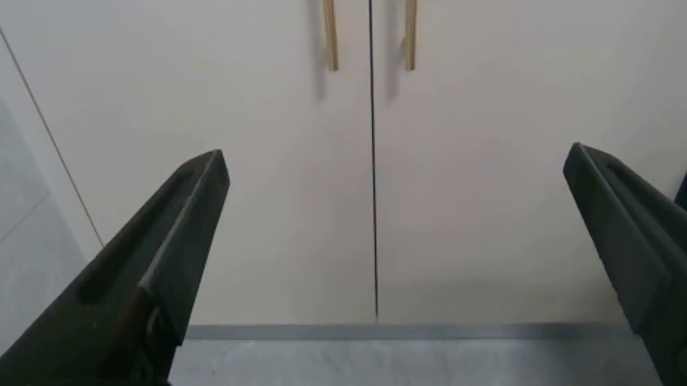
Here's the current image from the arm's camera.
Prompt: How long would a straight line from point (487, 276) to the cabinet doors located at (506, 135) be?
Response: The straight-line distance between point (487, 276) and the cabinet doors located at (506, 135) is 23.2 cm.

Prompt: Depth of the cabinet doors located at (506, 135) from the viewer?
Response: The image puts the cabinet doors located at (506, 135) at a depth of 50.4 cm.

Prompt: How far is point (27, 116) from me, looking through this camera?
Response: The distance between the lens and point (27, 116) is 52.7 cm.

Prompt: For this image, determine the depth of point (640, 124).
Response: In this image, the depth of point (640, 124) is roughly 48.6 cm.

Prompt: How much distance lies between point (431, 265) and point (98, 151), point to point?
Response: A straight line from point (431, 265) to point (98, 151) would be 44.7 cm long.

